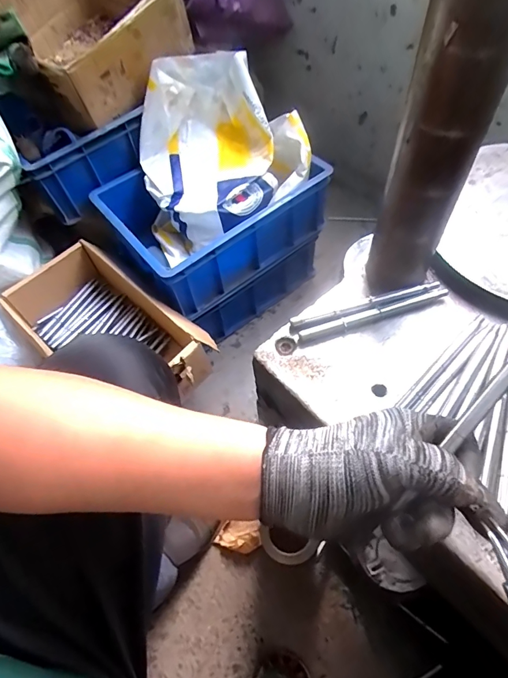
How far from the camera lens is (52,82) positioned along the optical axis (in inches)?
26.99

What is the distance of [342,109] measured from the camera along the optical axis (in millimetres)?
1102

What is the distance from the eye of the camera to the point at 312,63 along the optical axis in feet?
3.55

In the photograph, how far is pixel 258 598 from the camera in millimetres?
695

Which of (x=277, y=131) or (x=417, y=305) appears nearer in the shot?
(x=417, y=305)

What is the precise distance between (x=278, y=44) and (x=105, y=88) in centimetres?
55.9

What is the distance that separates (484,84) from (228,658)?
0.79 metres

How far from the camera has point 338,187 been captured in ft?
4.08

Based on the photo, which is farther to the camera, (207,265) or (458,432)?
(207,265)

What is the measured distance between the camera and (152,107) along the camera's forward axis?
0.77 meters

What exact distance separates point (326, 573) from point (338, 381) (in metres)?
0.45

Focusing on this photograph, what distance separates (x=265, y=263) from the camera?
2.877ft

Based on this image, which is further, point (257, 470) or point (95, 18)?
point (95, 18)

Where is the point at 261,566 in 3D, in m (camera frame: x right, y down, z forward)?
(0.012, 0.387, 0.715)

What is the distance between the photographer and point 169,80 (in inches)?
29.75

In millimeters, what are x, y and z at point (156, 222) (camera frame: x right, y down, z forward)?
(-213, -253, 916)

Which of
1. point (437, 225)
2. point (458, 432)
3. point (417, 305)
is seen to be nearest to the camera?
point (458, 432)

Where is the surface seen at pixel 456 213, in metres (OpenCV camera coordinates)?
(0.231, -0.142, 0.480)

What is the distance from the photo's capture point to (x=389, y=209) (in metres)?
0.39

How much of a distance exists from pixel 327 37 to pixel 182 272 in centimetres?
72.5

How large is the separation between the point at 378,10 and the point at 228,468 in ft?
3.24

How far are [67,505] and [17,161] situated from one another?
0.65 meters

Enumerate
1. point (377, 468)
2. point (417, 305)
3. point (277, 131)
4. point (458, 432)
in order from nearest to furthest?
1. point (377, 468)
2. point (458, 432)
3. point (417, 305)
4. point (277, 131)
